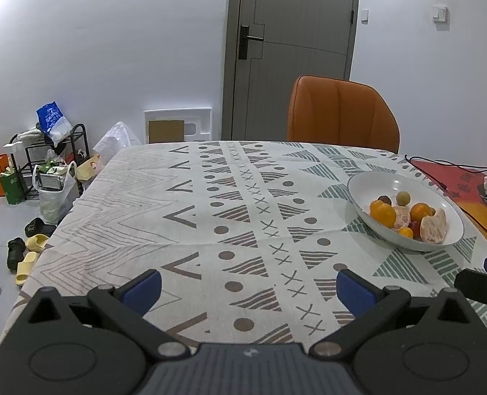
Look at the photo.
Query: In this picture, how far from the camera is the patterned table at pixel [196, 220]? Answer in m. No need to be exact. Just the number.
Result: 0.34
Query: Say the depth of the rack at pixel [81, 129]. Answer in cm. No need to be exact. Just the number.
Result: 160
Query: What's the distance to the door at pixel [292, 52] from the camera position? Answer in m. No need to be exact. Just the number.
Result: 1.57
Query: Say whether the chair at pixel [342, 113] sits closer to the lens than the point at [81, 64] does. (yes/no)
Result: yes
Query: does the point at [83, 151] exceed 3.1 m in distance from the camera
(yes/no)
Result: no
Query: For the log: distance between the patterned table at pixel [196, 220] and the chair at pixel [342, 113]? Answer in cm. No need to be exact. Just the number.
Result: 77
